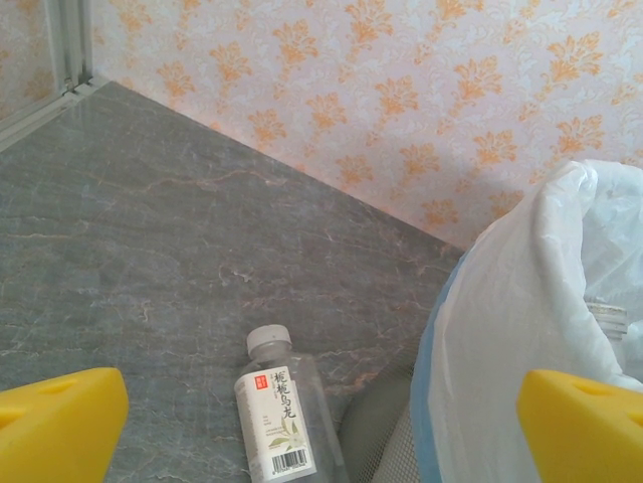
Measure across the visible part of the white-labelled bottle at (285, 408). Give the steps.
Real size ≈ 7.7 cm
Edges: (240, 419), (324, 399)
Size in pixels = √((324 - 240)² + (419 - 399)²) = 86 px
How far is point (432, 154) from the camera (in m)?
0.534
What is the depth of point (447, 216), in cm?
59.2
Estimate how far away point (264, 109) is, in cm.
55.1
